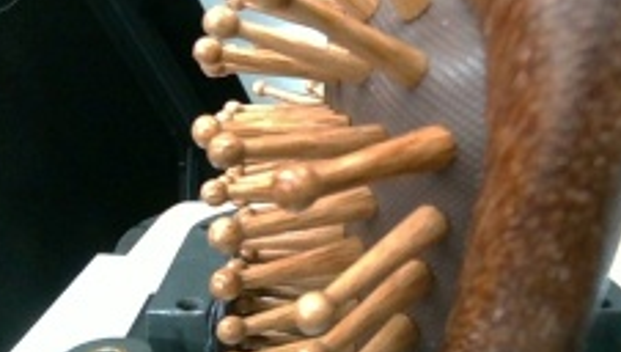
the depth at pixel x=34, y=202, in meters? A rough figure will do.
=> Depth: 1.32 m.
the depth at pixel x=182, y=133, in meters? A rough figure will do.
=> Depth: 1.47 m.
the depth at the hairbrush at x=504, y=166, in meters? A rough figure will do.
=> Depth: 0.05 m.
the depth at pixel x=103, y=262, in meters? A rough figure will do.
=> Depth: 0.54 m.
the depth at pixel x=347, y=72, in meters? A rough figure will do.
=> Depth: 0.07 m.
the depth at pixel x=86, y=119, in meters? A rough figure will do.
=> Depth: 1.41 m.
